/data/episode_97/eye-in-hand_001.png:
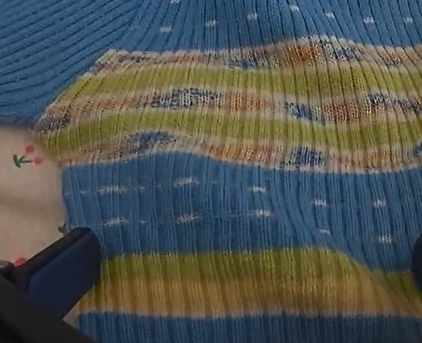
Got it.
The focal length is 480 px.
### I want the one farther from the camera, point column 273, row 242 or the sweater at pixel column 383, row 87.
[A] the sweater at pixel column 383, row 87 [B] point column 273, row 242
A

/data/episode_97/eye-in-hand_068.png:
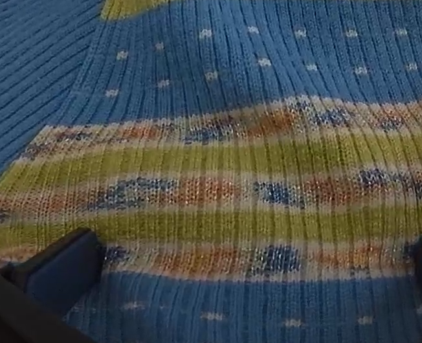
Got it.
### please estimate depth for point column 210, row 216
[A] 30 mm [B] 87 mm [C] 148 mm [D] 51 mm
C

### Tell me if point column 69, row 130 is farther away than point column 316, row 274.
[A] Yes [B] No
A

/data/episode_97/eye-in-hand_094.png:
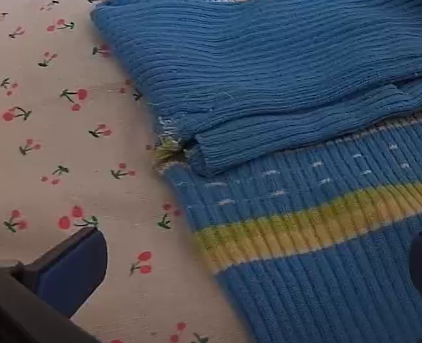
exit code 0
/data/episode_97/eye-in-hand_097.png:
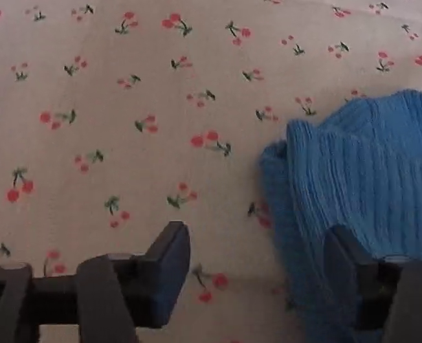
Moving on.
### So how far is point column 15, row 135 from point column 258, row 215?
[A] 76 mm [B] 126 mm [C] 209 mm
B

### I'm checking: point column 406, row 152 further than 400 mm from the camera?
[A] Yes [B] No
B

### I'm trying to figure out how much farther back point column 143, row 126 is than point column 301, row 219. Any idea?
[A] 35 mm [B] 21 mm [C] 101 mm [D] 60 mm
A

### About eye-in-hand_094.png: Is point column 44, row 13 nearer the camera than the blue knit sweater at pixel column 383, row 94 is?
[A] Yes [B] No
B

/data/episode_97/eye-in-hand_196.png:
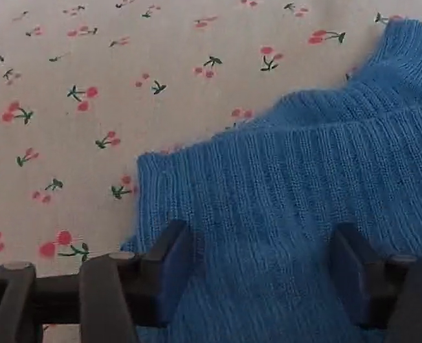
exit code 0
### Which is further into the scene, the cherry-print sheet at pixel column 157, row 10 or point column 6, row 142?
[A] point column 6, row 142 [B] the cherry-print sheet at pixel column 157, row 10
B

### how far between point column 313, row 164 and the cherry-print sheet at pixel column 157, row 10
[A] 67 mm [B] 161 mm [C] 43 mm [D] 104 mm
B

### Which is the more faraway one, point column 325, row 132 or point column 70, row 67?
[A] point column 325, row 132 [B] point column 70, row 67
B

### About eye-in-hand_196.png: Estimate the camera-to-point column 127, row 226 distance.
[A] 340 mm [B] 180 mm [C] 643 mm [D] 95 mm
B

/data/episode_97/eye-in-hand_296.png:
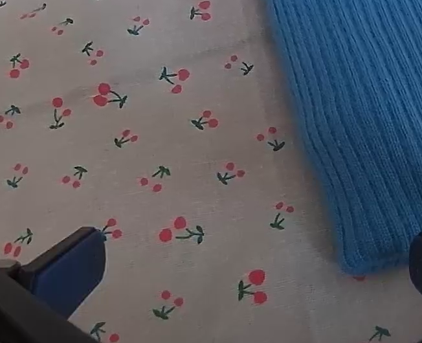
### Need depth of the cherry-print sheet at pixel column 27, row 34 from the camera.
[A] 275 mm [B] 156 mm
A

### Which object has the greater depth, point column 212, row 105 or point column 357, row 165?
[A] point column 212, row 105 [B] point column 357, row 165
A

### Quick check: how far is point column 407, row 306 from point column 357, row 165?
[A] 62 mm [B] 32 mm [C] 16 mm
A

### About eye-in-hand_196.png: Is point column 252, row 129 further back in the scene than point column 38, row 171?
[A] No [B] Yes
A

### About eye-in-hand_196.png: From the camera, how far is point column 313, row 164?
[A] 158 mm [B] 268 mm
A

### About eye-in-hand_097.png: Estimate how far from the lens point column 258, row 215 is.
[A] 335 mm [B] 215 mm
B

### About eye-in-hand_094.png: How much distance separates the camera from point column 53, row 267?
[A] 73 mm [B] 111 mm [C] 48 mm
B

